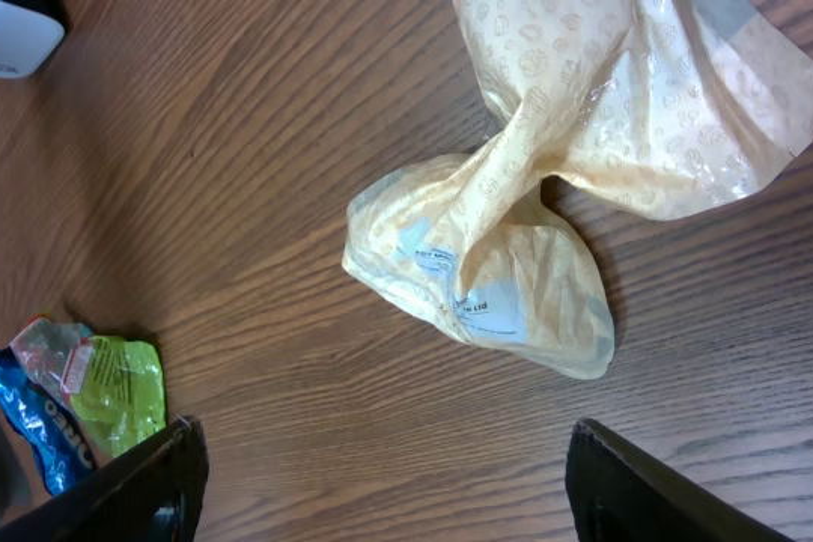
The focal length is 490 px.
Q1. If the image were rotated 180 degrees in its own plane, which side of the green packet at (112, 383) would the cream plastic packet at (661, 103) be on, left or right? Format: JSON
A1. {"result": "left"}

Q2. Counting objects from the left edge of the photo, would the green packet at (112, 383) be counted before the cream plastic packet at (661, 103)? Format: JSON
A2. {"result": "yes"}

